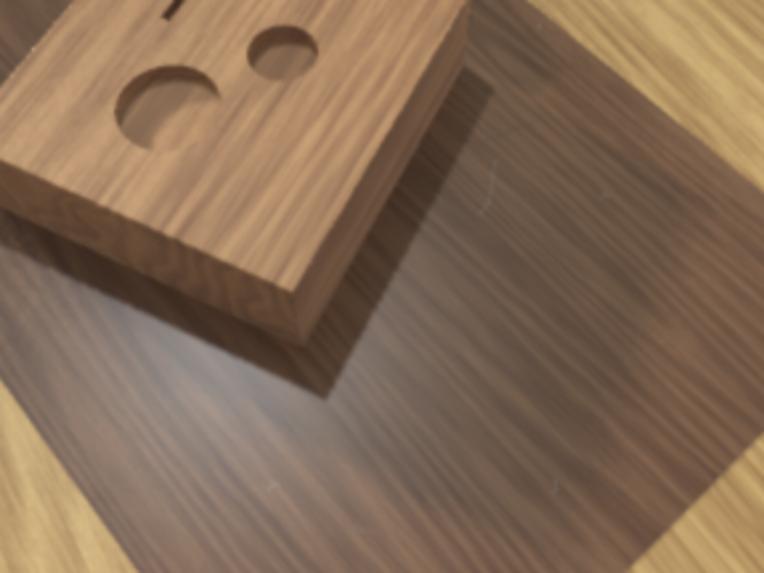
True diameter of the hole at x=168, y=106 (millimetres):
40
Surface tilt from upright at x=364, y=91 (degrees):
90
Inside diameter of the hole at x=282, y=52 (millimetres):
28
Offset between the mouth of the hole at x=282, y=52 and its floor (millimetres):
9
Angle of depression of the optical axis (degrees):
64
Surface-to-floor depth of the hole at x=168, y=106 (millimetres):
8
